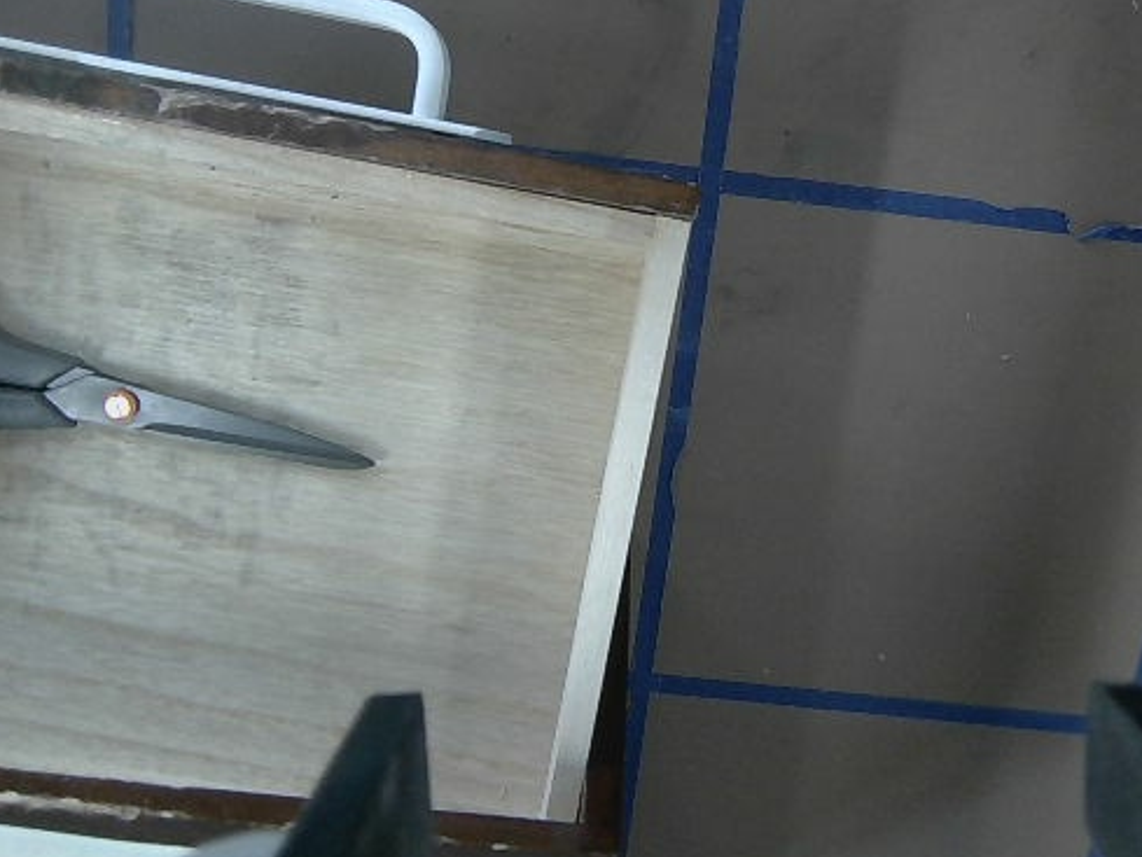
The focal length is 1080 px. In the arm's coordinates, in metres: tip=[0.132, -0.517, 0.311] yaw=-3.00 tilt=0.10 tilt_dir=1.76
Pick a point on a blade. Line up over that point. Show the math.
Blade: at (85, 395)
Going straight down, the gripper lands at: (693, 309)
Offset right in the picture ~ -0.195 m
Offset up in the picture ~ 0.001 m
Picture right, in the arm's axes = (cos(yaw), sin(yaw)) = (cos(-3.00), sin(-3.00)) = (-0.990, -0.141)
Picture up, in the arm's axes = (-sin(yaw), cos(yaw)) = (0.141, -0.990)
Move = offset right * picture right + offset up * picture up = -0.195 * (-0.990, -0.141) + 0.001 * (0.141, -0.990) = (0.193, 0.027) m
New position = tip + move = (0.132, -0.517) + (0.193, 0.027) = (0.325, -0.490) m
Length of the move = sqrt(0.193**2 + 0.027**2) = 0.195 m
Already lined up (within 0.02 m)? 0.195 >= 0.02, so no
